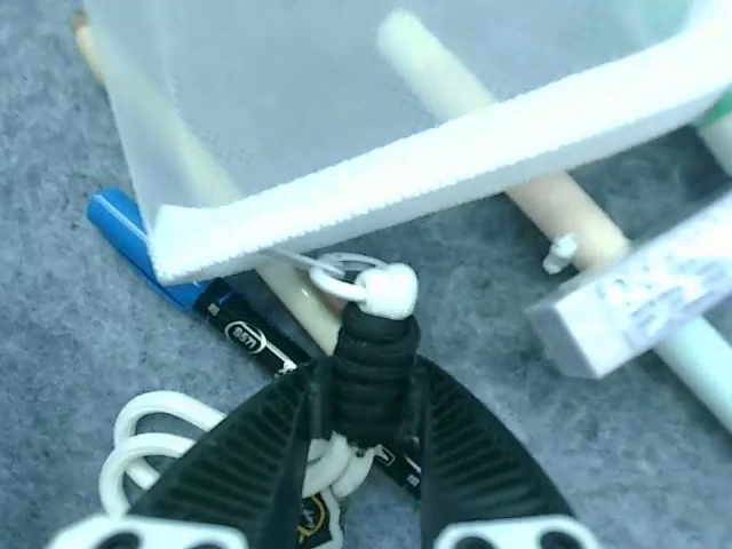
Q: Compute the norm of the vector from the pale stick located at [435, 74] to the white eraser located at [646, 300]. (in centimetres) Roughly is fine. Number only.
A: 7
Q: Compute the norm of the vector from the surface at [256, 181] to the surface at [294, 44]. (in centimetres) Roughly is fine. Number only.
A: 4
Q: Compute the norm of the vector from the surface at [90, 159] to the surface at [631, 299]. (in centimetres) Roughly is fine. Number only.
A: 14
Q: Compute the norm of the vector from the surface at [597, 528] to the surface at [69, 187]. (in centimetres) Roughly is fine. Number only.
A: 17
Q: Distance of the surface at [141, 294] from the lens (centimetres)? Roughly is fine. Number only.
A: 15
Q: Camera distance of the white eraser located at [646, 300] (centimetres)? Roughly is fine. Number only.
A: 10
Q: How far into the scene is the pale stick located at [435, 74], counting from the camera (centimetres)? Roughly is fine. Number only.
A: 12
